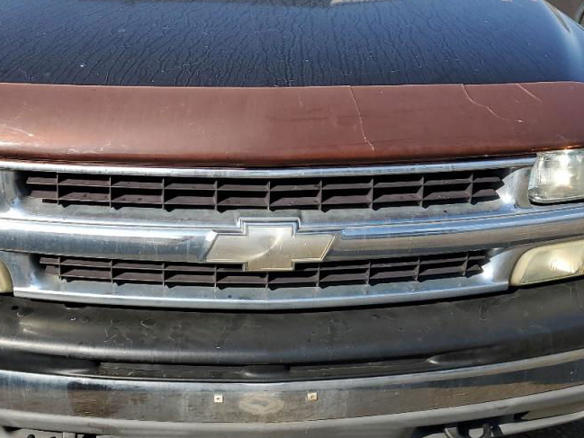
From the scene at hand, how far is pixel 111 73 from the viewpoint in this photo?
1.77 meters

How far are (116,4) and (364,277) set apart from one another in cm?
100

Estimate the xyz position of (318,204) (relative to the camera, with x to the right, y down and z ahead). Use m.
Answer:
(0.06, -0.03, 1.75)

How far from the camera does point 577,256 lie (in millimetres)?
1979

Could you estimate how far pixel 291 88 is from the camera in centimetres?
173

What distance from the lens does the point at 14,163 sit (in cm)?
168

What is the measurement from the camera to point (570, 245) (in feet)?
6.42

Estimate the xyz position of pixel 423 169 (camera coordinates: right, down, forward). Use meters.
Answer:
(0.27, -0.10, 1.76)

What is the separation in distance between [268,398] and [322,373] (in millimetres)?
124

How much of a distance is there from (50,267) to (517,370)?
3.41 ft

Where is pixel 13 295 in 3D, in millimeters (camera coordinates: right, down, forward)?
(-600, 165, 1817)

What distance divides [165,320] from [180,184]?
0.30m

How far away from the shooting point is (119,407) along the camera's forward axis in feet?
5.86

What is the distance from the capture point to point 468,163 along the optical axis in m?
1.79

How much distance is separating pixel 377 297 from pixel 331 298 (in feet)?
0.33

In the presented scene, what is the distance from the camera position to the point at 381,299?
6.09 feet

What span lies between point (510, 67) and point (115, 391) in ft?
3.75

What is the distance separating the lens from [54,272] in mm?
1814
